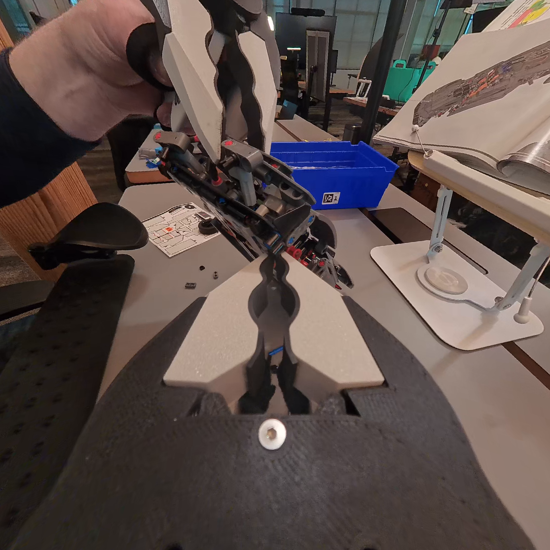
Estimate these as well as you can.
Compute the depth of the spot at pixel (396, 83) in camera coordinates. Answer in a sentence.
I'd estimate 2.306 metres.
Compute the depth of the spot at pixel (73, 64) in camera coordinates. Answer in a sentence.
I'd estimate 0.186 metres.
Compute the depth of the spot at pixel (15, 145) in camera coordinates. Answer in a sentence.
I'd estimate 0.217 metres.
